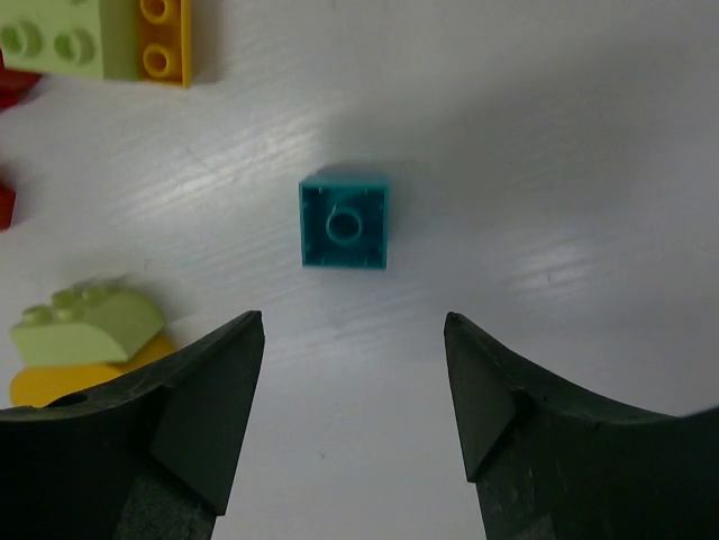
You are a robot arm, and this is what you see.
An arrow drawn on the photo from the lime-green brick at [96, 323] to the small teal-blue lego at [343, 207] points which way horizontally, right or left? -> right
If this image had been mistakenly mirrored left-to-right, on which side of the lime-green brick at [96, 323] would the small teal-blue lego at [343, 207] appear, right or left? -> left
